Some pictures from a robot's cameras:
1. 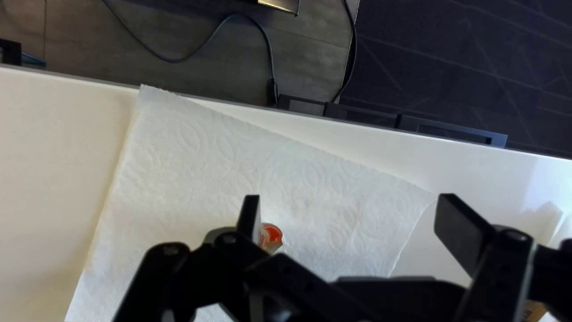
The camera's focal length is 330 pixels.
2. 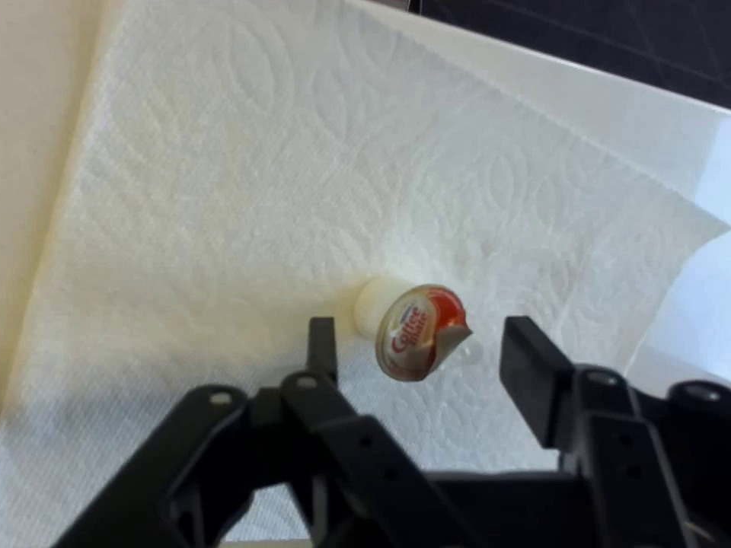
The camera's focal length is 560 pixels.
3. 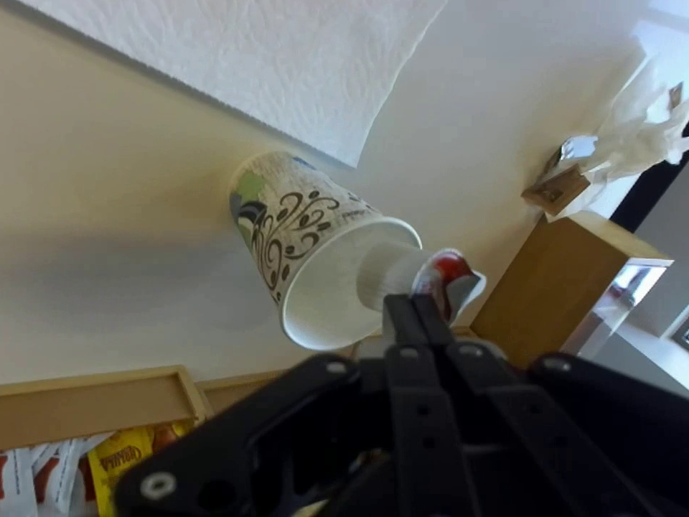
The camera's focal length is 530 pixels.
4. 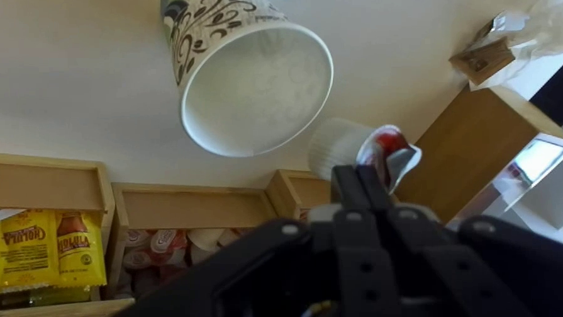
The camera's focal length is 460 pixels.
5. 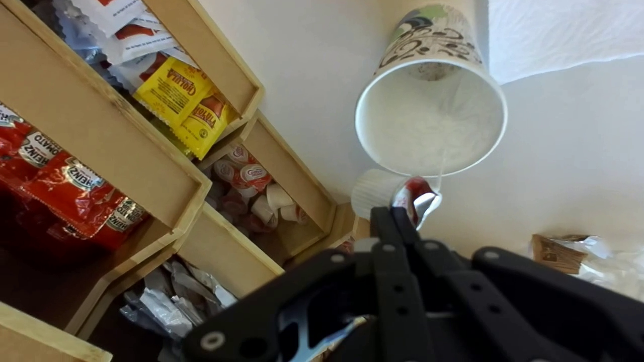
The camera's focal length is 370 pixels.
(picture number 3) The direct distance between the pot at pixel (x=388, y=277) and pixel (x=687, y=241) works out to 304.2 cm.
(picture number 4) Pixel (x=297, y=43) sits 26.4 cm from the camera.
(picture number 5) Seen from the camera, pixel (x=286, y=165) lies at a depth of 42.2 cm.
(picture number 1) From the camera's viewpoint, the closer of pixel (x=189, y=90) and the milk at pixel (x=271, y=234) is the milk at pixel (x=271, y=234).
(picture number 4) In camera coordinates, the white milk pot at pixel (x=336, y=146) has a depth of 18.1 cm.
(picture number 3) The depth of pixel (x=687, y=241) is 271.3 cm.
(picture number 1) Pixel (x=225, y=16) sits 100.9 cm from the camera.
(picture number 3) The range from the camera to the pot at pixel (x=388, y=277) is 18.1 cm.
